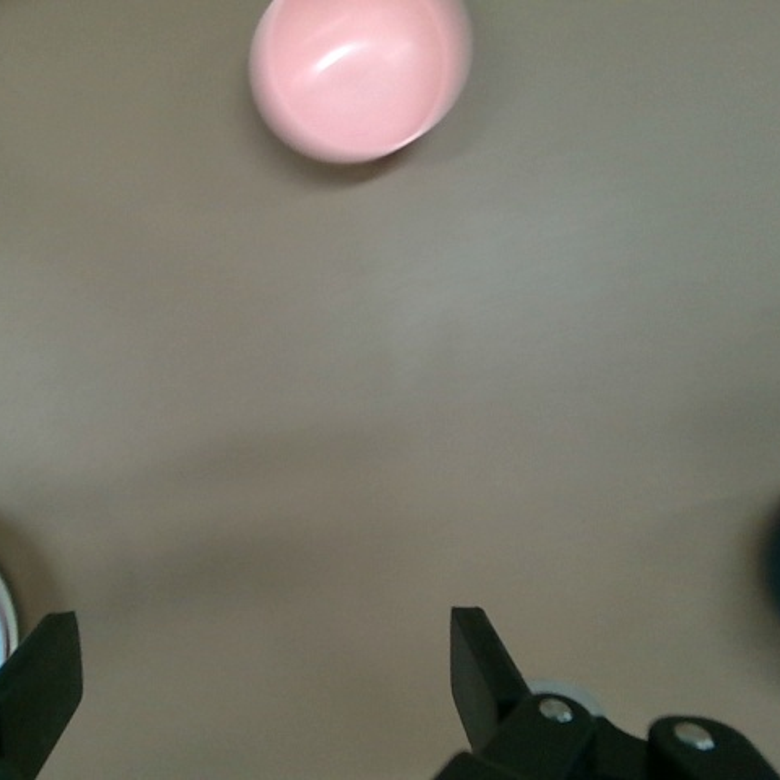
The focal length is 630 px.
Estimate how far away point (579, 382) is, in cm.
45.6
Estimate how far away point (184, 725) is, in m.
0.494
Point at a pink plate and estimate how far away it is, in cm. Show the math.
Position in the image: (353, 77)
Opposite edges: (252, 81), (463, 81)
Apparent size = 463 - 252 = 211 px
Actual size ≈ 14.7 cm
Depth = focal length * actual size / apparent size = 630 * 14.7 / 211 = 43.9 cm
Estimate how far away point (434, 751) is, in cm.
47.4
